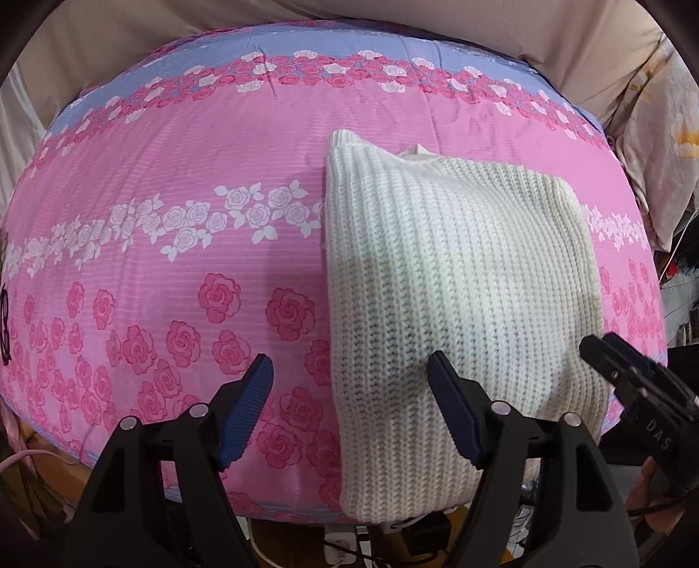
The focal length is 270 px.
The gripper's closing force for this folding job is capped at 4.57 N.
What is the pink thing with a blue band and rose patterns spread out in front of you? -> It is a floral bedsheet or bedspread.
If you measured straight from the pink rose-print bedspread at x=175, y=245 to the cream knitted sweater at x=459, y=280 with a ruler, what would you get? Give it in cm. -> 21.7
Does the gap between the lens and the cream knitted sweater at x=459, y=280 exceed 30 cm? -> No
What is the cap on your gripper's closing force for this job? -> The closing force is capped at 4.57 N.
The pink rose-print bedspread at x=175, y=245 — depth? Give it in cm. -> 19.5
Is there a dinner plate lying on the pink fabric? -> No, there is no dinner plate on the pink fabric.
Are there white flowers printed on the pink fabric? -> Yes, there are.
